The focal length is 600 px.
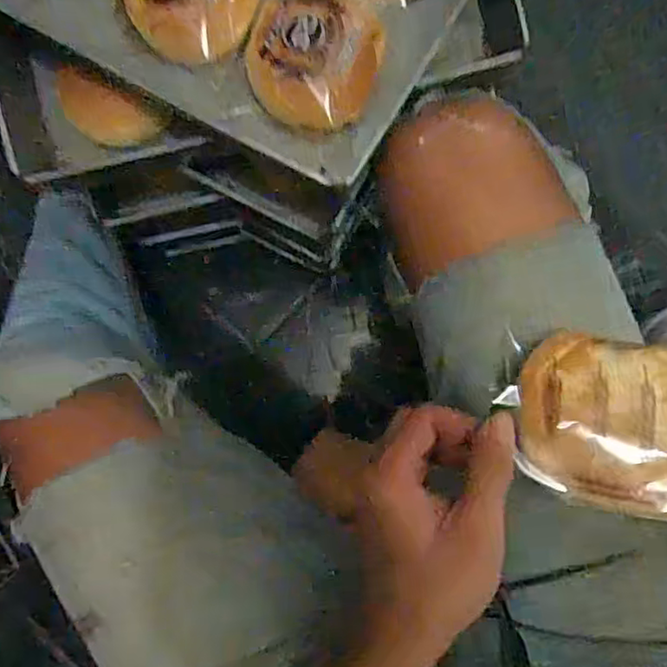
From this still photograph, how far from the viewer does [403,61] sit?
454mm

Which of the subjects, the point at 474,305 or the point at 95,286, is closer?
the point at 474,305

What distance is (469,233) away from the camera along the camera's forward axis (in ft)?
1.420

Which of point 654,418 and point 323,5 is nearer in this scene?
point 654,418

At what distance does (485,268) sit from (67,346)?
14.20 inches

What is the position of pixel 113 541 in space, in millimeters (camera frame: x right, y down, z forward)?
(-157, 148, 434)

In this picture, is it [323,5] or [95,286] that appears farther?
[95,286]

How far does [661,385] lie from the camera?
0.320 metres

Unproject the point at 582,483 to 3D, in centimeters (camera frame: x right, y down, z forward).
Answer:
(13.1, 7.9, 31.7)

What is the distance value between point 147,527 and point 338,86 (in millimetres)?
346

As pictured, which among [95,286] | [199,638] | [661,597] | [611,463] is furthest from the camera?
[95,286]

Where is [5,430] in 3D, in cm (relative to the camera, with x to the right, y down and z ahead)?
(-23.9, 7.0, 44.2)

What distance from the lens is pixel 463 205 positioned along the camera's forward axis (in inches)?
16.90

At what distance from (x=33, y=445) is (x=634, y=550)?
1.373ft

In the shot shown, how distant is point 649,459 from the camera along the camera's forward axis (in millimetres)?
307

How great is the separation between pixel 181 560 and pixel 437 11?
0.450 metres

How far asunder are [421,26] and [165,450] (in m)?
0.382

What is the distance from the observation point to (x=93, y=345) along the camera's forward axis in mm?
540

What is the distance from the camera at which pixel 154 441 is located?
0.480 meters

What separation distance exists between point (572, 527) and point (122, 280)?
1.693 ft

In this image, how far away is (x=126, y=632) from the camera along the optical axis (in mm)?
413

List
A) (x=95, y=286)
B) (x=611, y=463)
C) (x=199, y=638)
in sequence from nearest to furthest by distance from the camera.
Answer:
(x=611, y=463) → (x=199, y=638) → (x=95, y=286)

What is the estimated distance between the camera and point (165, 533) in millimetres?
443
